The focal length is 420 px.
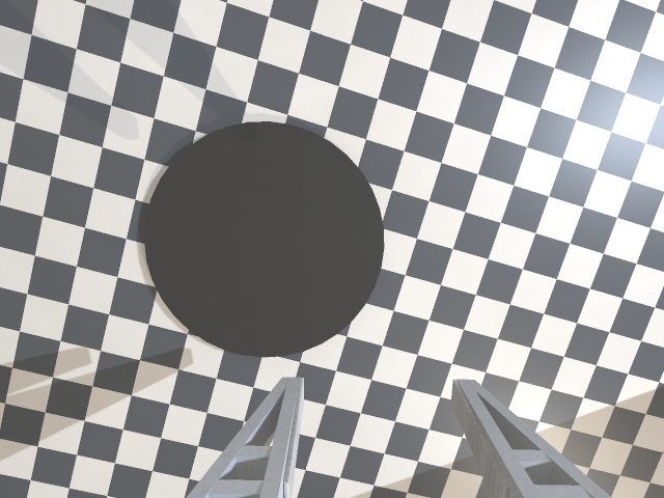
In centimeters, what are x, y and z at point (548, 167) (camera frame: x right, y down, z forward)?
(9.0, -3.4, 17.6)

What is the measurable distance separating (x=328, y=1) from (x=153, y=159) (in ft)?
0.297

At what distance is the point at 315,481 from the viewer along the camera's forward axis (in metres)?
0.191

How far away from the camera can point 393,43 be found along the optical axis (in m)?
0.165

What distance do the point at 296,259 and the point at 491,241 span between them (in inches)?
3.26

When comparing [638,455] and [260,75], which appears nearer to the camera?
[260,75]

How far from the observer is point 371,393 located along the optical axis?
0.187m

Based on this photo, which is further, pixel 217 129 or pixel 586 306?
pixel 586 306

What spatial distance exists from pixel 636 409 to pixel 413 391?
0.106 m

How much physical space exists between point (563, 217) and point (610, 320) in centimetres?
5.3

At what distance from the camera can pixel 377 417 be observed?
188mm

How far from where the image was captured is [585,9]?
0.167 meters

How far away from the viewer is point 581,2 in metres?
0.167

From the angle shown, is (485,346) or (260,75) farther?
(485,346)

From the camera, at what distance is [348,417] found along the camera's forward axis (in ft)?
0.615

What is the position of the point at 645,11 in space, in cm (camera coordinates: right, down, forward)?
(12.5, -9.5, 16.9)

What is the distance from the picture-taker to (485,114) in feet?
0.562
